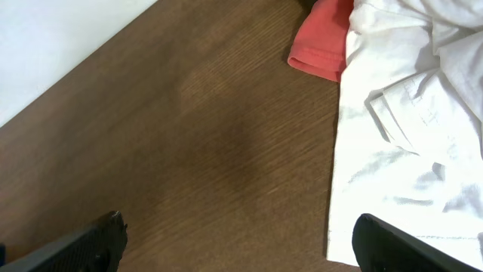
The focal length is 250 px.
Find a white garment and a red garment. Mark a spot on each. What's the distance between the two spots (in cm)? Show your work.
White garment: at (408, 178), depth: about 17.0 cm
Red garment: at (318, 52), depth: about 20.3 cm
Gap across the image: about 11.2 cm
Depth gap = 20.3 - 17.0 = 3.3 cm
Straight-line distance = sqrt(gap across the image^2 + depth gap^2) = sqrt(11.2^2 + 3.3^2) = 11.7 cm
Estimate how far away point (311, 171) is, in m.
0.196
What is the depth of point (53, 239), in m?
0.274
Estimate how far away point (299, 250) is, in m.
0.188
